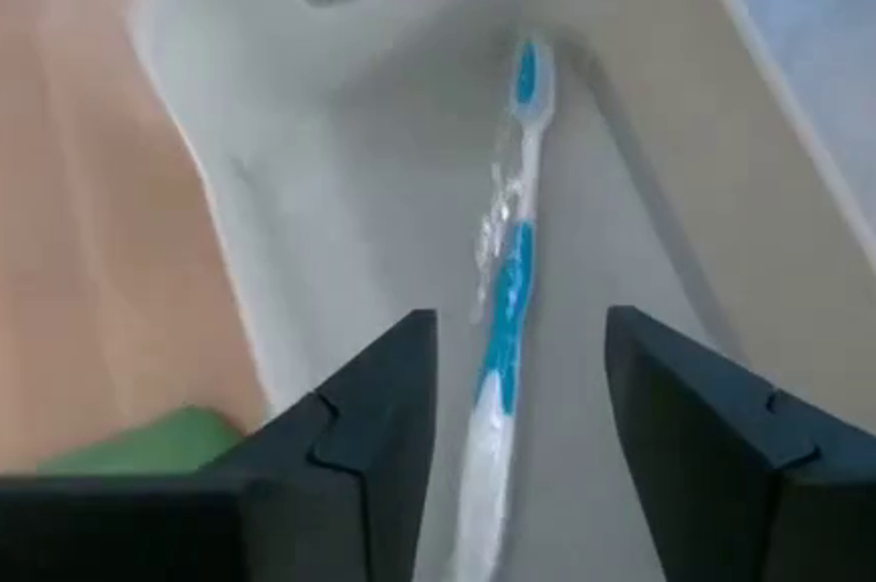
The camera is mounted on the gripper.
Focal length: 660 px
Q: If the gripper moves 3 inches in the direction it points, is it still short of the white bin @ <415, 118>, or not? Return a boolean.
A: true
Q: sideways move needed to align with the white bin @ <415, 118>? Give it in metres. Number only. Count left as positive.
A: +0.03
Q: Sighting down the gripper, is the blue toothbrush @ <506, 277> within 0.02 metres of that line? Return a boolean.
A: false
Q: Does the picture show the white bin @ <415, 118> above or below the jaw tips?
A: above
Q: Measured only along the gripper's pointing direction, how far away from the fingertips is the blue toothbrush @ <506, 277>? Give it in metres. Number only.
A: 0.09
